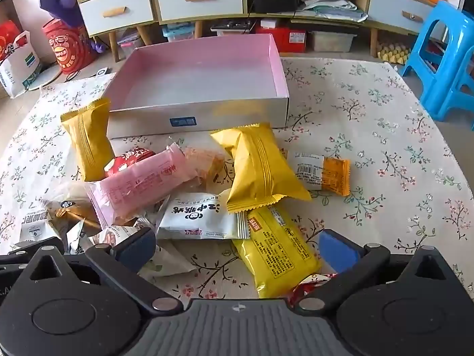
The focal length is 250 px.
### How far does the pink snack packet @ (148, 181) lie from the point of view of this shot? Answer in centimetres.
21 cm.

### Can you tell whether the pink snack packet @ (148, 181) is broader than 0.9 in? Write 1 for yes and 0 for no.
1

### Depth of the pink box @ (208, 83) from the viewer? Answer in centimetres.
38 cm.

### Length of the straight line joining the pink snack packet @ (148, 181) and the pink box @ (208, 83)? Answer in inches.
9 in.

